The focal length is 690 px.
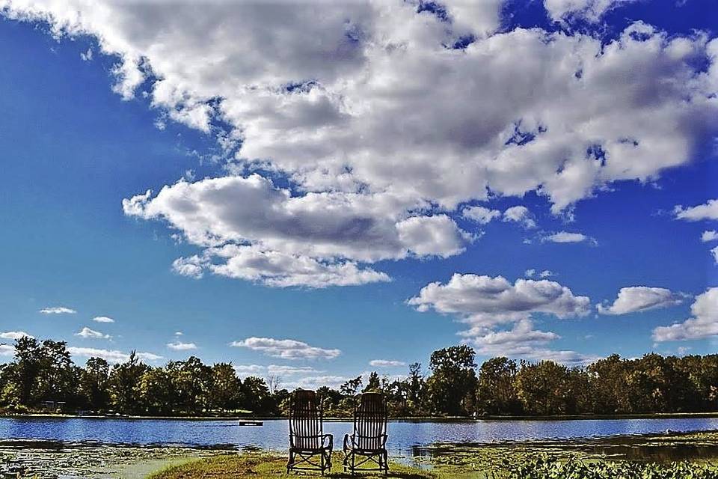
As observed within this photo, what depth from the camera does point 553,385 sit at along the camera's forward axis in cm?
6606

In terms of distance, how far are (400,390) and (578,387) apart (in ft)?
57.2

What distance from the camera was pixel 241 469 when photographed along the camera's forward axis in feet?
43.9

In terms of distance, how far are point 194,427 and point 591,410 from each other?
42204 mm

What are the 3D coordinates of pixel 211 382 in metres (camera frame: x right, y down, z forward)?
(-13.67, 13.26, 63.50)

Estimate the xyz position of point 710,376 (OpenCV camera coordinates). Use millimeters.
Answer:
(34432, 13356, 67125)

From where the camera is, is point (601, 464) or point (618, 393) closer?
point (601, 464)

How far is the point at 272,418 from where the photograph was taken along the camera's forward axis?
57.8 m

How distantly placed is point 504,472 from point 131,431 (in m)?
25.2

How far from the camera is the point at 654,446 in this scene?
21.7 metres

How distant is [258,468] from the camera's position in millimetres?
13742

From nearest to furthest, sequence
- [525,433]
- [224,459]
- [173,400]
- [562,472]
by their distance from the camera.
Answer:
[562,472]
[224,459]
[525,433]
[173,400]

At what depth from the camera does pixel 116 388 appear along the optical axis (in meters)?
63.1

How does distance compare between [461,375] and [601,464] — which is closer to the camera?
[601,464]

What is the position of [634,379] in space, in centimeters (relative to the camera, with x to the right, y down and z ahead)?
(2652, 1342, 6600)

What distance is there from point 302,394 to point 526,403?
179 feet

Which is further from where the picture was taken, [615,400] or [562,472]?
[615,400]

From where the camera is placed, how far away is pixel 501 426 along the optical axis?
4203 cm

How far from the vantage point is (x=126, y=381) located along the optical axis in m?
63.9

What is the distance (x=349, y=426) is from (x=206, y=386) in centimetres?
2460

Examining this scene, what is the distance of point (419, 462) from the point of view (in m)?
16.9

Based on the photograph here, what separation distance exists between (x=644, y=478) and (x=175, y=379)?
194 ft

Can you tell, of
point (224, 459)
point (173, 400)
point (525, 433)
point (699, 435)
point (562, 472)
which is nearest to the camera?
point (562, 472)
